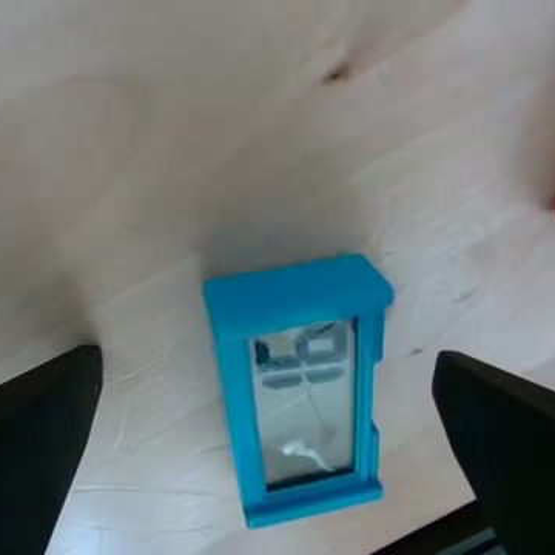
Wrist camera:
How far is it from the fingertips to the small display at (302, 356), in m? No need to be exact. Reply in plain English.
The straight-line distance between the gripper tips and the small display at (302, 356) is 0.01 metres.
